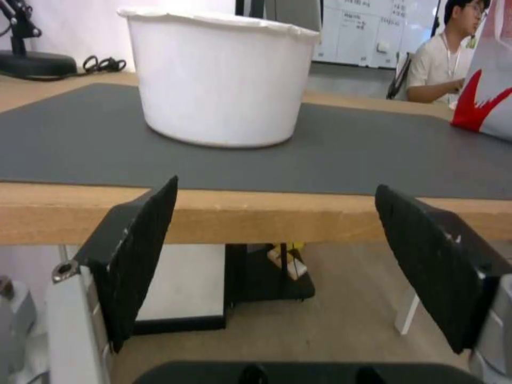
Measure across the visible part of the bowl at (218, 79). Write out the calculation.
Actual span ~ 18.9 cm
Edges: (135, 70), (303, 89)
Span in the image = sqrt((303 - 135)**2 + (89 - 70)**2) = 169 px
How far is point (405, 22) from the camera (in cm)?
295.3
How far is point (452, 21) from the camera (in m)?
1.929
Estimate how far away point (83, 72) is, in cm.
65.3
